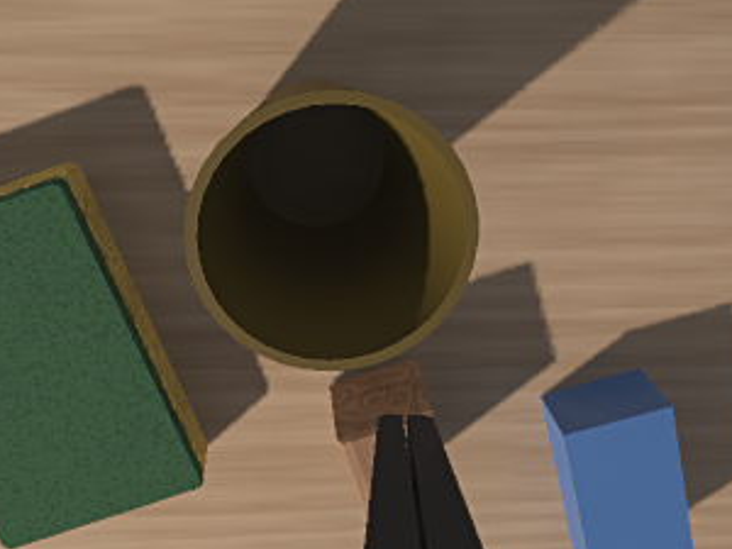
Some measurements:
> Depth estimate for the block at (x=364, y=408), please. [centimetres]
Approximately 29.6 centimetres.
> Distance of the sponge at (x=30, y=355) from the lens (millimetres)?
Approximately 277 millimetres.
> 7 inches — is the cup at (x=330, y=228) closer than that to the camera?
No.
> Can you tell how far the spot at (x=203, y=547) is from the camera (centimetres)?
Approximately 33.9 centimetres.
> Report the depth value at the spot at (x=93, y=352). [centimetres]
Approximately 27.9 centimetres.
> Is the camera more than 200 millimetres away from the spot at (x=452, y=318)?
Yes.
